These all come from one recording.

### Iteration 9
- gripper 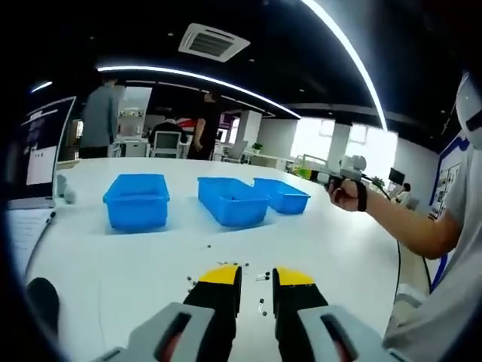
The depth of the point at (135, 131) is 2.66 meters.
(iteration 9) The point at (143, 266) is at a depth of 0.15 meters.

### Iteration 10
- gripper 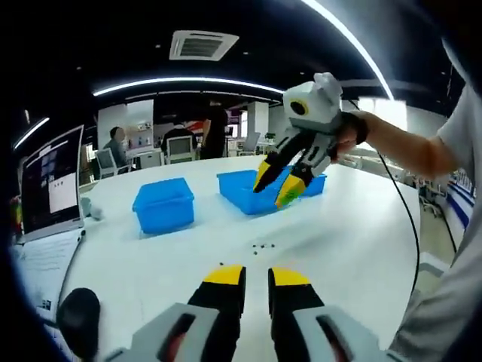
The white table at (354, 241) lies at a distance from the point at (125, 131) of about 4.22 meters.
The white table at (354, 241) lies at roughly 0.23 meters from the camera.
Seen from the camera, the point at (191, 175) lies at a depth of 0.64 meters.
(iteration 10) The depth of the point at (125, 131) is 2.58 meters.
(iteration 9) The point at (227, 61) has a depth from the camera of 2.26 meters.
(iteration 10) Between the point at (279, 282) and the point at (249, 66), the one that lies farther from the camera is the point at (249, 66).
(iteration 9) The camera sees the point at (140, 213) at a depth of 0.21 meters.
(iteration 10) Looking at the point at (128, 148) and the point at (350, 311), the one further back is the point at (128, 148).
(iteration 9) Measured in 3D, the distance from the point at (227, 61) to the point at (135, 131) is 2.49 meters.
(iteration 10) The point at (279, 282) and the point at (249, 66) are 3.94 meters apart.
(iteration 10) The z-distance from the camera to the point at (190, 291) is 0.15 meters.
